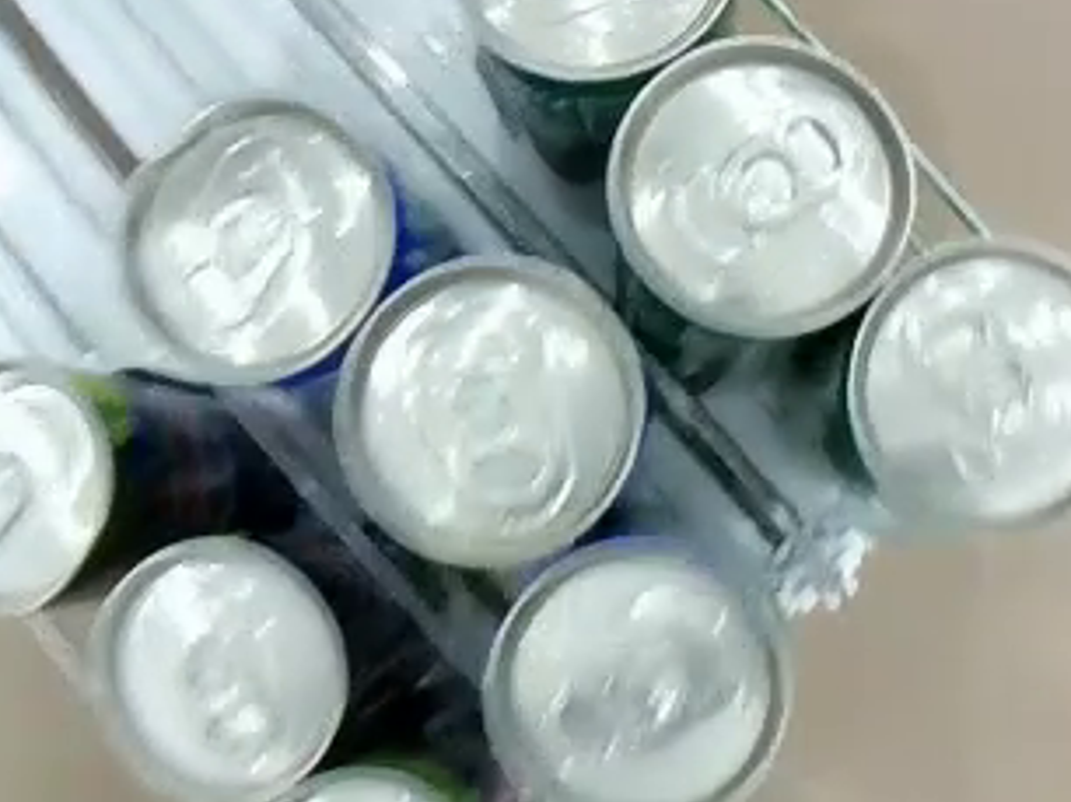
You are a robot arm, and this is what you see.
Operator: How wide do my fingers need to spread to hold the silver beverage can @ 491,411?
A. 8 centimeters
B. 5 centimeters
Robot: B
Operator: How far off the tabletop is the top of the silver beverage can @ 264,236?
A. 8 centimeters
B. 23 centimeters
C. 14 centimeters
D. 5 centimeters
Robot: C
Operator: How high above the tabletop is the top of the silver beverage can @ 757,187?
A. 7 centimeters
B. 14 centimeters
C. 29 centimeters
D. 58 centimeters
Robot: B
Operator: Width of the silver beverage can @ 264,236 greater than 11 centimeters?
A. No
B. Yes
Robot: A
